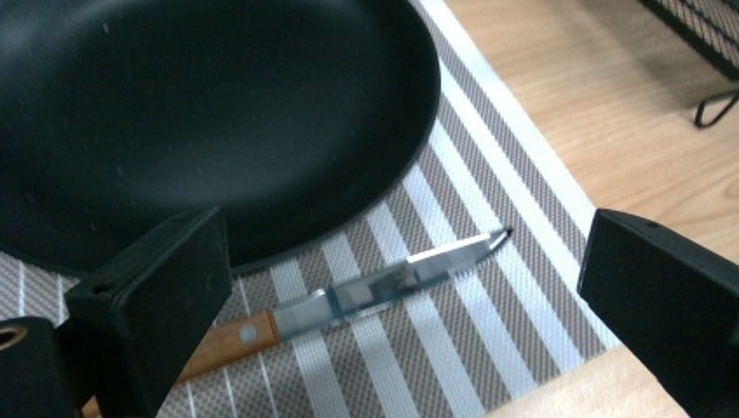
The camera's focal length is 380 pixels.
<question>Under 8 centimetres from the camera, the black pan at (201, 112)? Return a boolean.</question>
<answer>False</answer>
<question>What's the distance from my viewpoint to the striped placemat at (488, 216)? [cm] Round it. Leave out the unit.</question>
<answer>17</answer>
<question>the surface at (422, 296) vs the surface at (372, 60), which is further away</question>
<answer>surface at (372, 60)</answer>
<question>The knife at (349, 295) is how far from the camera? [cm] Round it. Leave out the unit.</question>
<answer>15</answer>
